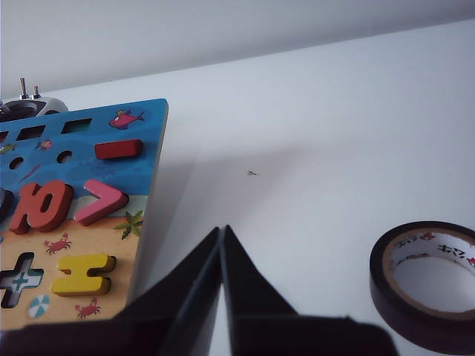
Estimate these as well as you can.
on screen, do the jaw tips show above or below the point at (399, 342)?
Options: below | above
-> above
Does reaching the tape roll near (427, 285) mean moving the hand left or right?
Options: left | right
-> right
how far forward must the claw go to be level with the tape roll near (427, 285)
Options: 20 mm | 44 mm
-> 20 mm
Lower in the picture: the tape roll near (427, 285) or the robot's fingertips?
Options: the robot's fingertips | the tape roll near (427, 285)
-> the tape roll near (427, 285)
